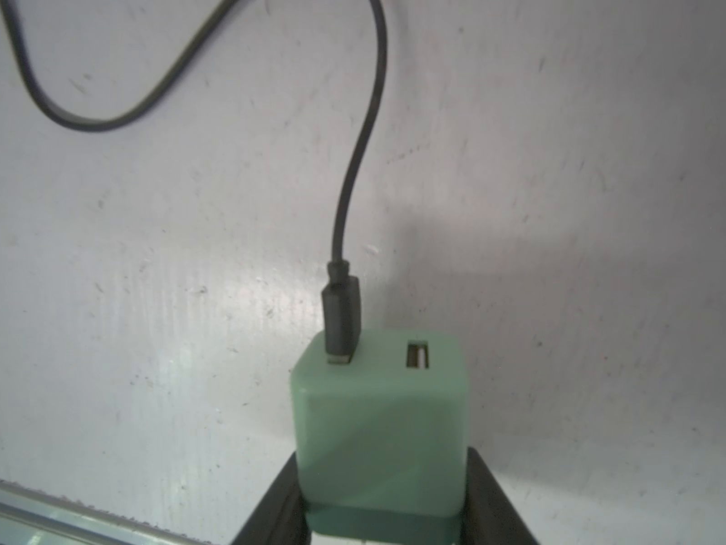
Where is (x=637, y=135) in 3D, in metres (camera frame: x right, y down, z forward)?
(0.069, -0.032, 0.078)

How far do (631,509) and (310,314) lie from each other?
0.410 ft

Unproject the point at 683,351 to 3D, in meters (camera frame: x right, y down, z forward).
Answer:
(0.093, 0.021, 0.088)

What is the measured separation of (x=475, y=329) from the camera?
0.094m

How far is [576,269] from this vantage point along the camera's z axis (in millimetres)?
86

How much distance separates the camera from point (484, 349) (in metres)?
0.095

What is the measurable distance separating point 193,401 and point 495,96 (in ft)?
0.449

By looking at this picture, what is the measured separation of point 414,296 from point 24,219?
0.445 ft

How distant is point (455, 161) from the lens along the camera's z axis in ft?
0.275

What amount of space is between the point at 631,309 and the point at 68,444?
217 millimetres

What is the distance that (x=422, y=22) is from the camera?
0.256 feet

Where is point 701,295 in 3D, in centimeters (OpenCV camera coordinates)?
(9.3, 0.6, 8.4)

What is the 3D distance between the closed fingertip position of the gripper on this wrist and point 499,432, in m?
0.042

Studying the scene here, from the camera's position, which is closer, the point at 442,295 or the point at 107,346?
the point at 442,295

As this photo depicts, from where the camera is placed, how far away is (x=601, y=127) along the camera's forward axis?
0.079 meters

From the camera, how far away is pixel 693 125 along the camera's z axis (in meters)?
0.076

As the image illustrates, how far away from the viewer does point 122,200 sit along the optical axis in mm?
98

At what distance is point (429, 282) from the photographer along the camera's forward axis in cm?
9.2

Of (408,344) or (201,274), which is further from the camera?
(201,274)

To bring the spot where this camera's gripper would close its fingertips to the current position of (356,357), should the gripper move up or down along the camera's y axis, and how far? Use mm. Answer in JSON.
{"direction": "up", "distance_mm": 36}

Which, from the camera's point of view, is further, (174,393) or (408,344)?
(174,393)

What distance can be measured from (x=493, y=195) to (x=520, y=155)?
1.1cm

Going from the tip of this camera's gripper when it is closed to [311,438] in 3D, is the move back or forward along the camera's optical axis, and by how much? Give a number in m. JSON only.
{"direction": "back", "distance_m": 0.028}

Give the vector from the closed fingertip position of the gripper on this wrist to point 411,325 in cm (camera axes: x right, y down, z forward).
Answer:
(1.1, -3.8, 0.3)
